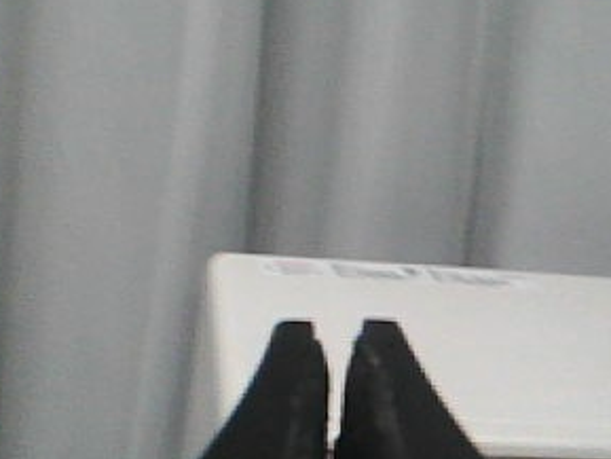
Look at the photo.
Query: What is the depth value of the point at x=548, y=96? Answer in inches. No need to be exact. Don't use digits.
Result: Twenty-six inches
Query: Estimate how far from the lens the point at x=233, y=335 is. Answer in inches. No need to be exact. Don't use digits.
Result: Eighteen inches
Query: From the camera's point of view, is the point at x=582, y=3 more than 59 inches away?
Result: No
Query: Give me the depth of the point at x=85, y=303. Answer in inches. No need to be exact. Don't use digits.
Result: Twenty-five inches
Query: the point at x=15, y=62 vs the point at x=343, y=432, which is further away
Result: The point at x=15, y=62
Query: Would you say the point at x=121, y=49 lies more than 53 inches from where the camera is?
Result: No
